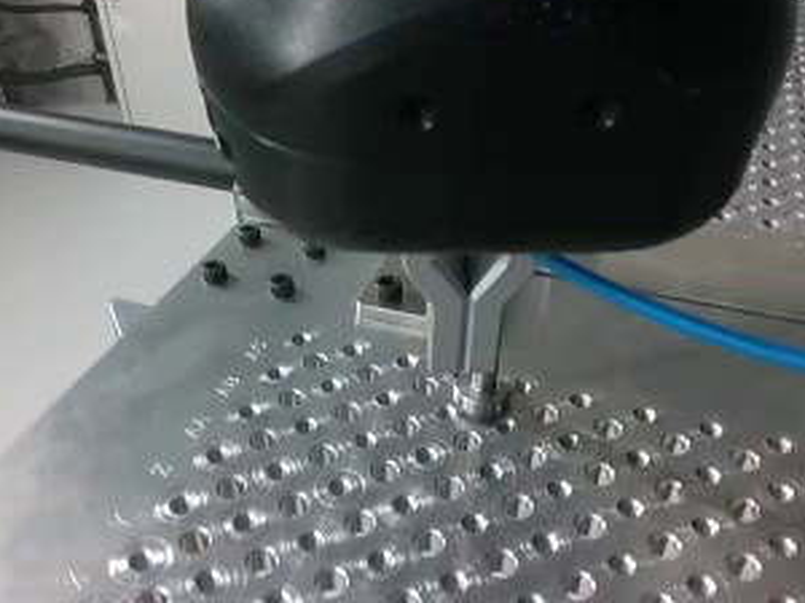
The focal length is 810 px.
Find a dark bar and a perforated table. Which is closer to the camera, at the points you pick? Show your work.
Dark bar: at (22, 135), depth ≈ 51.2 cm
Perforated table: at (358, 497), depth ≈ 23.3 cm
Compare the depths: 23.3 < 51.2
Closer to the camera: perforated table
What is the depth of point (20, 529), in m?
0.224
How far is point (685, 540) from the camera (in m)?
0.221
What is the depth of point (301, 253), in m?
0.340
